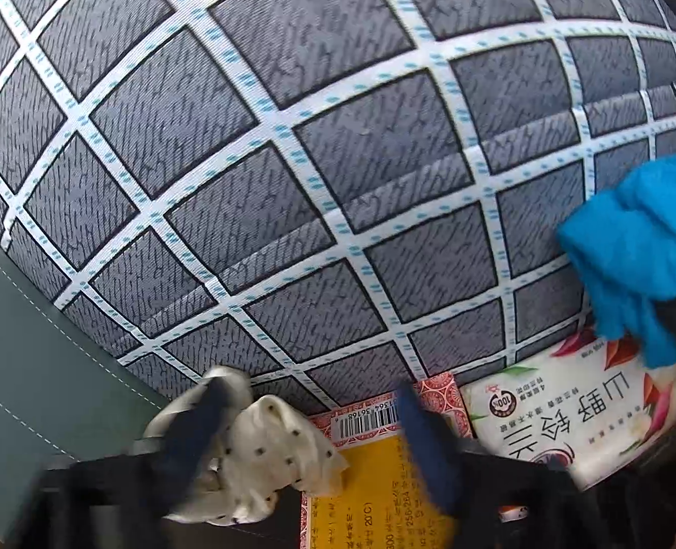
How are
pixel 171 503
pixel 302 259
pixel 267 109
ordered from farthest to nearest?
pixel 302 259, pixel 267 109, pixel 171 503

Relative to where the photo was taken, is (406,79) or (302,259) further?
(302,259)

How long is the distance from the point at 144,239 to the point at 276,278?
4.9 cm

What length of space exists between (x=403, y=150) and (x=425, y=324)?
71 mm

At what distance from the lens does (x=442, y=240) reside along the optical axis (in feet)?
0.341

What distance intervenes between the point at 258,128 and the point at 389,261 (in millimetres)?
61

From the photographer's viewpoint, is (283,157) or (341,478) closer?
(283,157)

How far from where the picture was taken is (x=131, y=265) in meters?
0.098

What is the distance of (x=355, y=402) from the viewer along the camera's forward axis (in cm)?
15.3

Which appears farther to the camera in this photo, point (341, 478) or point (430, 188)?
point (341, 478)

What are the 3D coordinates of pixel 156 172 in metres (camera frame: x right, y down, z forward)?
(-0.055, -0.033, 0.082)

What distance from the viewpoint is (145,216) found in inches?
3.50

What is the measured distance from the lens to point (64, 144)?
68 millimetres

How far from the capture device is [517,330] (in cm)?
13.1

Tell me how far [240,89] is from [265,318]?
0.082 m

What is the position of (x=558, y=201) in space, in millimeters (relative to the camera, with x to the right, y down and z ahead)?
(85, -30, 96)

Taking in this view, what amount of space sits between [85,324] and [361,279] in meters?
0.125

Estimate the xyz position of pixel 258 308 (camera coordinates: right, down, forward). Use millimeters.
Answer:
(-30, 12, 114)

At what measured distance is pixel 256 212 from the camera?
9.4cm

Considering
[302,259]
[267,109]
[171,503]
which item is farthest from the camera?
[302,259]

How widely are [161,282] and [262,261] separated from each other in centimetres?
4.0

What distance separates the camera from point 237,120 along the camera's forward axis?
7.8 cm

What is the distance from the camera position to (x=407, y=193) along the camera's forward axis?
0.094m
